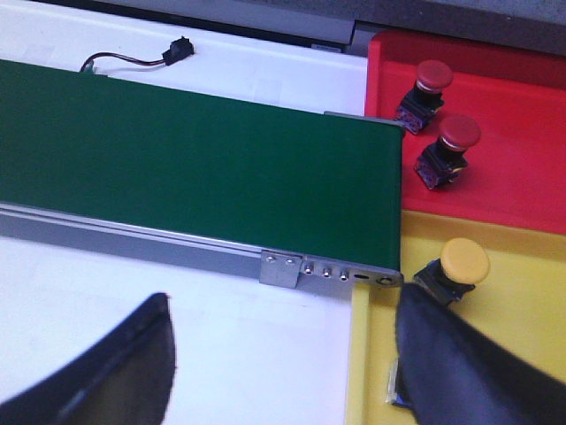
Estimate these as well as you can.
Prompt: If the yellow button at (464, 260) were moved to the opposite side of the gripper, would it then be to the left of the gripper from the camera's view? Format: JSON
Response: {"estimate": "yes"}

Prompt: Turning the photo upside down by flipping it top to bottom, on which side would the yellow tray at (517, 305) appear, right or left? Format: JSON
Response: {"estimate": "right"}

Prompt: If you read the image row by row starting at the bottom edge, which of the yellow button at (464, 260) or the red-capped button at (461, 132) comes up first? Format: JSON
Response: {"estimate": "the yellow button"}

Prompt: Should someone behind the camera, looking the same way, grab the yellow button at (464, 260) with their right or left hand to avoid reaching across their body? Format: JSON
Response: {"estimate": "right"}

Prompt: If a grasp were aimed at the exact centre of this view, on which side of the yellow tray at (517, 305) would the gripper close, right or left? Format: JSON
Response: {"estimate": "left"}

Prompt: Seen from the wrist camera, if a straight sideways move brings the gripper against the red-capped button at (461, 132), which side of the red-capped button at (461, 132), left or right, stays untouched? Format: JSON
Response: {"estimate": "right"}

